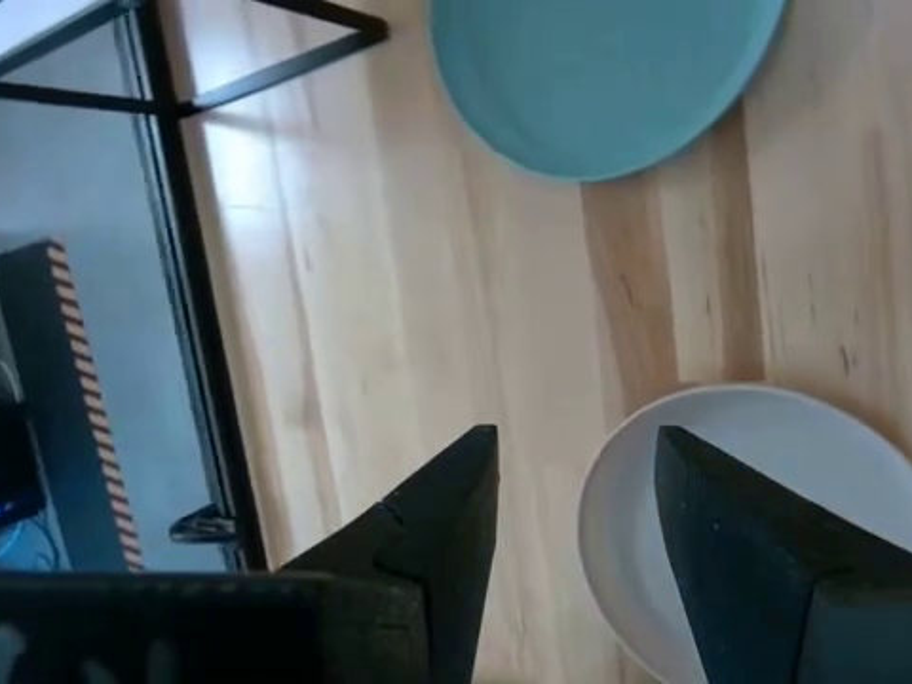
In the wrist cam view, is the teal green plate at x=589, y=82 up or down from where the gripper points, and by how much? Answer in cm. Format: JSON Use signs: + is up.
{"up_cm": 7.6}

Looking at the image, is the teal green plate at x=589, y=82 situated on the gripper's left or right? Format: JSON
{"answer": "right"}

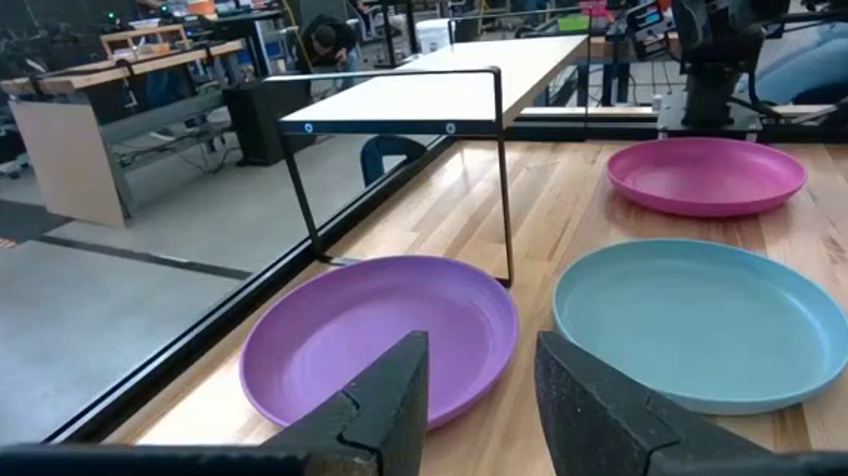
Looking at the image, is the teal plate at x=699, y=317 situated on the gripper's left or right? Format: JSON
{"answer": "right"}

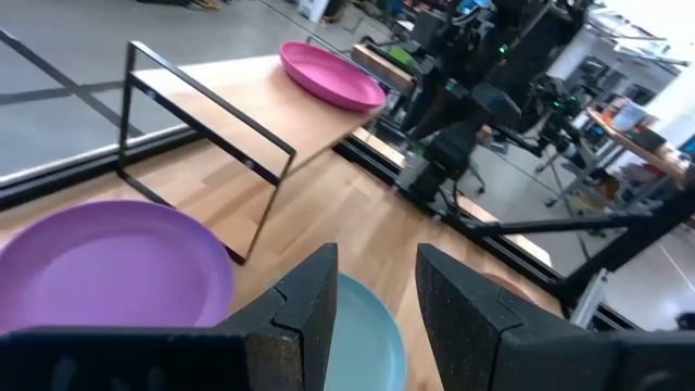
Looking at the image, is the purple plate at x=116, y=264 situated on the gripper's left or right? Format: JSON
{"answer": "left"}

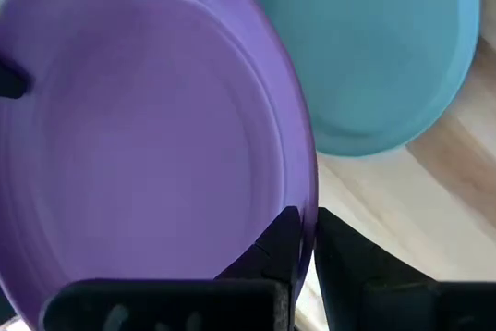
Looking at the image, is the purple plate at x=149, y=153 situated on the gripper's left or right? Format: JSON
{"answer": "left"}

